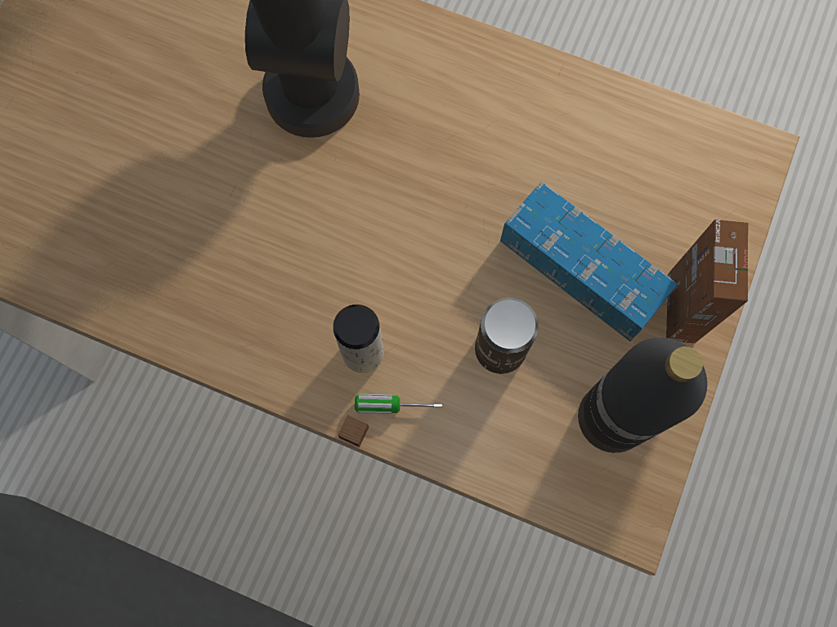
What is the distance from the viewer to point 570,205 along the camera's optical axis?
3.626ft

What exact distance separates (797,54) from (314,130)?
1.64m

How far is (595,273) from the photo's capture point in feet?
3.54

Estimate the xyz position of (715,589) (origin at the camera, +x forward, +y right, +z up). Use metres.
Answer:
(1.918, 0.649, -0.605)

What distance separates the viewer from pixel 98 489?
6.483 feet

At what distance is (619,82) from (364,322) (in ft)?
1.75

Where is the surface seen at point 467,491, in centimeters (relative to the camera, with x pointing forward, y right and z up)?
(107.1, 5.9, -21.8)

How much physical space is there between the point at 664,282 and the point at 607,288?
0.07m

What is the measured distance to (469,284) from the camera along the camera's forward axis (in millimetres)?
1145

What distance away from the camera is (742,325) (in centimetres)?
208.3

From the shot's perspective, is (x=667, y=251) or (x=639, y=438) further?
(x=667, y=251)

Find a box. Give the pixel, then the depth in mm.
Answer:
(709,282), 965 mm

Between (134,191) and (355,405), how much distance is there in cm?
42.4

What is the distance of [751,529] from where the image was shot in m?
1.95

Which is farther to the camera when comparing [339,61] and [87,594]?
[87,594]

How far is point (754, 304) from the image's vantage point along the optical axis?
2097mm

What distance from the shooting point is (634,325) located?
106.9cm

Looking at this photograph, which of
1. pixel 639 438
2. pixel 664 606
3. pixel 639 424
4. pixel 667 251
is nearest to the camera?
pixel 639 424
